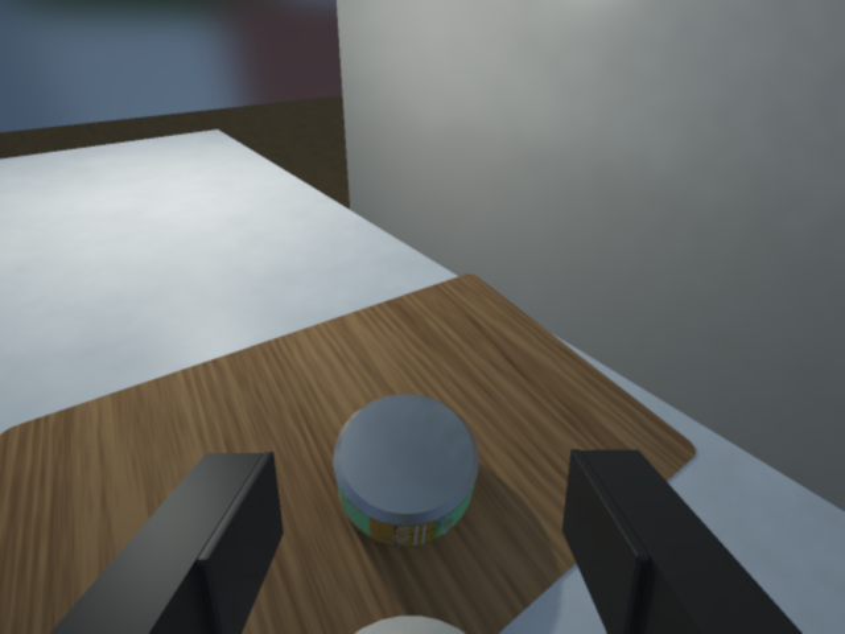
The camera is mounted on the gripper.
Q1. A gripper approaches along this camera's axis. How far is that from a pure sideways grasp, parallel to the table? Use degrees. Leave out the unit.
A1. 39

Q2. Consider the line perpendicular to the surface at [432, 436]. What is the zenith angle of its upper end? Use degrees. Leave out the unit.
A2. 0

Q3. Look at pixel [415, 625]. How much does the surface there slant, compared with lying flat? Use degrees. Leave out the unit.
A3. 55

